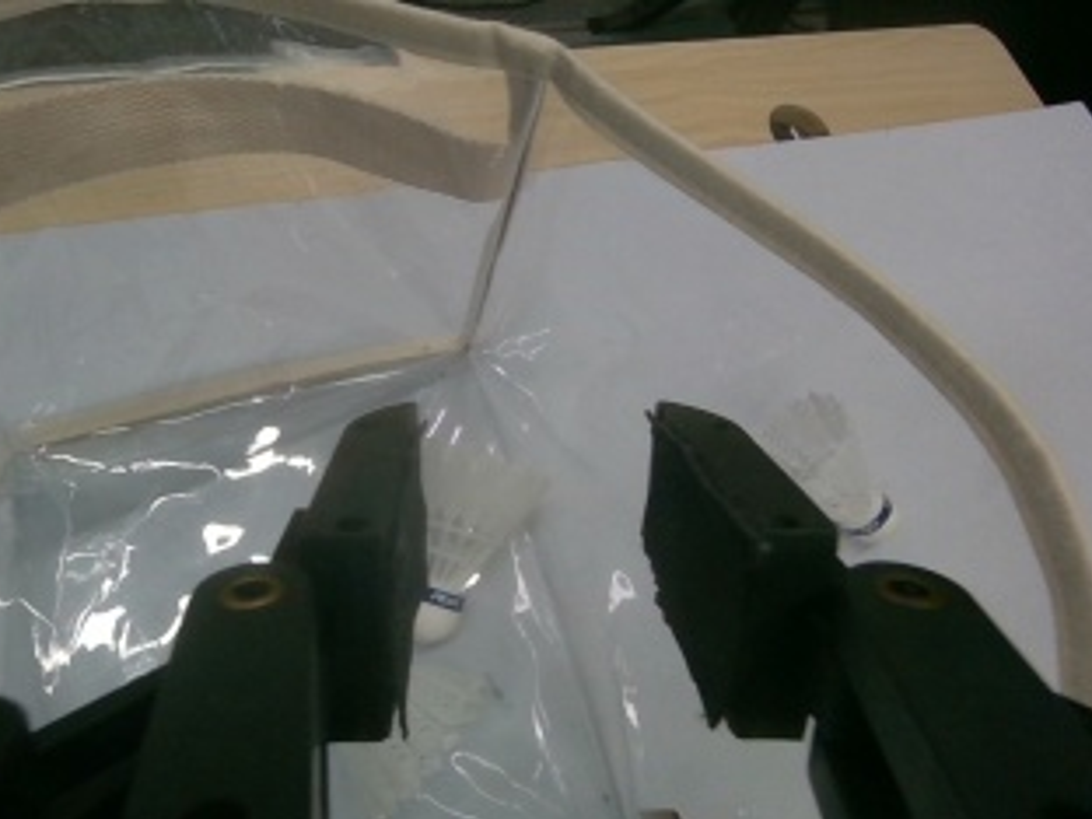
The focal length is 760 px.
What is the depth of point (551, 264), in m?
0.398
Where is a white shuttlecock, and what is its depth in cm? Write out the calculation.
Position in the image: (810, 439)
Endpoints: (791, 403), (860, 536)
Apparent span = sqrt((860 - 791)^2 + (536 - 403)^2) = 150 px
Actual span ≈ 7.3 cm
Distance = focal length * actual span / apparent span = 760 * 7.3 / 150 = 37.0 cm
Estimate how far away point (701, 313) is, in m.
0.411
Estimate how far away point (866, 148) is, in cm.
49.0
